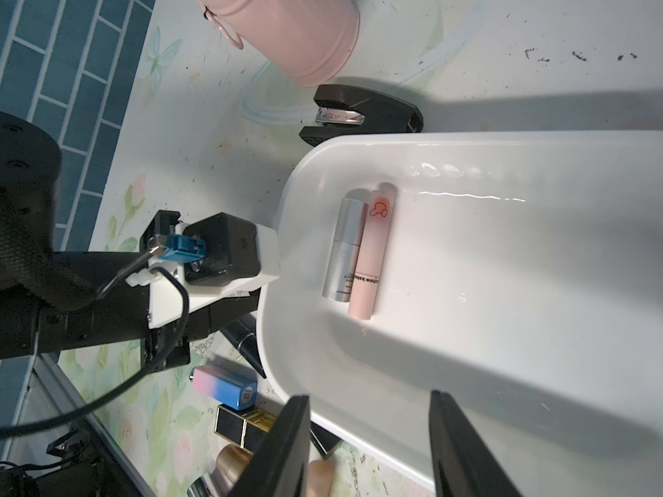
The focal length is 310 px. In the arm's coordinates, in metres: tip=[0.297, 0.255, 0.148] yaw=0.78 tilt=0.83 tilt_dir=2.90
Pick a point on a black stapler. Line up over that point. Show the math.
Black stapler: at (365, 113)
Spot straight below the gripper: (464, 349)
Gap right in the picture ≈ -0.060 m
Gap up in the picture ≈ 0.167 m
Picture right, in the arm's axes = (cos(yaw), sin(yaw)) = (cos(0.78), sin(0.78)) = (0.711, 0.703)
Picture up, in the arm's axes = (-sin(yaw), cos(yaw)) = (-0.703, 0.711)
Move = gap right × picture right + gap up × picture up = -0.060 × (0.711, 0.703) + 0.167 × (-0.703, 0.711) = (-0.160, 0.077) m
Target = tip + move = (0.297, 0.255) + (-0.160, 0.077) = (0.137, 0.332) m
Distance to move = √((-0.160)² + 0.077²) = 0.178 m
Lined up already (within 0.02 m)? 0.178 ≥ 0.02, so no
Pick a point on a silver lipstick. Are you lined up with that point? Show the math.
Silver lipstick: at (346, 248)
Spot straight below the gripper: (464, 349)
Gap right in the picture ≈ -0.080 m
Gap up in the picture ≈ 0.067 m
Picture right, in the arm's axes = (cos(yaw), sin(yaw)) = (cos(0.78), sin(0.78)) = (0.711, 0.703)
Picture up, in the arm's axes = (-sin(yaw), cos(yaw)) = (-0.703, 0.711)
Move = gap right × picture right + gap up × picture up = -0.080 × (0.711, 0.703) + 0.067 × (-0.703, 0.711) = (-0.104, -0.009) m
Target = tip + move = (0.297, 0.255) + (-0.104, -0.009) = (0.193, 0.246) m
Distance to move = √((-0.104)² + (-0.009)²) = 0.104 m
Lined up (within 0.02 m)? 0.104 ≥ 0.02, so no
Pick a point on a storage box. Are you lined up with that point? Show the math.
Storage box: at (539, 141)
Spot straight below the gripper: (464, 349)
Gap right in the picture ≈ 0.056 m
Gap up in the picture ≈ 0.104 m
Picture right, in the arm's axes = (cos(yaw), sin(yaw)) = (cos(0.78), sin(0.78)) = (0.711, 0.703)
Picture up, in the arm's axes = (-sin(yaw), cos(yaw)) = (-0.703, 0.711)
Move = gap right × picture right + gap up × picture up = 0.056 × (0.711, 0.703) + 0.104 × (-0.703, 0.711) = (-0.033, 0.113) m
Target = tip + move = (0.297, 0.255) + (-0.033, 0.113) = (0.264, 0.368) m
Distance to move = √((-0.033)² + 0.113²) = 0.118 m
Lined up (within 0.02 m)? 0.118 ≥ 0.02, so no
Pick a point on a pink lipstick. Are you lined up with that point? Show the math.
Pink lipstick: at (372, 258)
Spot straight below the gripper: (464, 349)
Gap right in the picture ≈ -0.060 m
Gap up in the picture ≈ 0.059 m
Picture right, in the arm's axes = (cos(yaw), sin(yaw)) = (cos(0.78), sin(0.78)) = (0.711, 0.703)
Picture up, in the arm's axes = (-sin(yaw), cos(yaw)) = (-0.703, 0.711)
Move = gap right × picture right + gap up × picture up = -0.060 × (0.711, 0.703) + 0.059 × (-0.703, 0.711) = (-0.084, 0.000) m
Target = tip + move = (0.297, 0.255) + (-0.084, 0.000) = (0.213, 0.255) m
Distance to move = √((-0.084)² + 0.000²) = 0.084 m
Lined up (within 0.02 m)? 0.084 ≥ 0.02, so no
